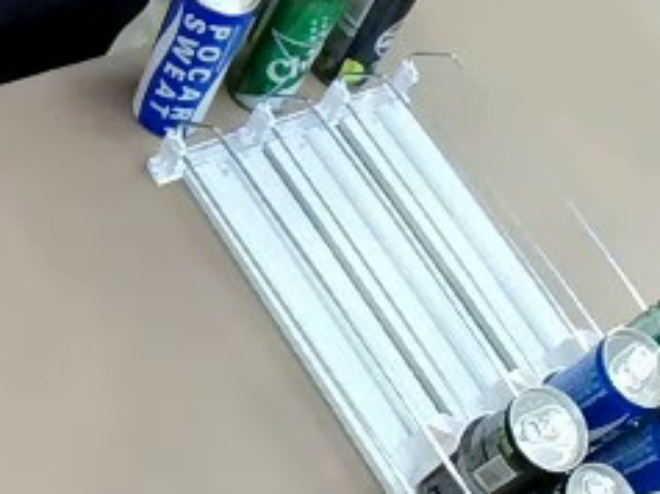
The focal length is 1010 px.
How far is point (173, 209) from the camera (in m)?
0.676
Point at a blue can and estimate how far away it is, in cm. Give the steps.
Position in the image: (212, 15)
Edges: (161, 33), (230, 62)
Size in the image = √((230 − 161)² + (62 − 33)²) = 75 px
Real size ≈ 4.9 cm
Depth = focal length × real size ÷ size in the image = 1010 × 4.9 ÷ 75 = 66.0 cm
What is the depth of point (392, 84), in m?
0.779
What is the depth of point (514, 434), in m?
0.527
